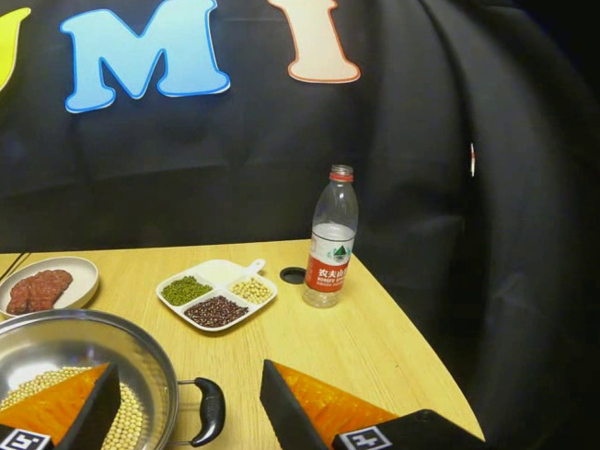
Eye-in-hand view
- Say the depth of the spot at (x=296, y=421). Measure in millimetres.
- 90 millimeters.
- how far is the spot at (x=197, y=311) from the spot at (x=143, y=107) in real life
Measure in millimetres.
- 479 millimeters.
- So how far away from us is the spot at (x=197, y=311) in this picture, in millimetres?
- 393 millimeters.
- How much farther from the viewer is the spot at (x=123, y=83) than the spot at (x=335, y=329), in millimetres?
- 78 millimeters.
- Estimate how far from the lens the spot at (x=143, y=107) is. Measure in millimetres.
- 513 millimeters.
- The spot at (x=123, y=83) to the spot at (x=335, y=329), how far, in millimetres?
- 657 millimeters.
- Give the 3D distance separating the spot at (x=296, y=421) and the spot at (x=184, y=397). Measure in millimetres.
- 245 millimeters.
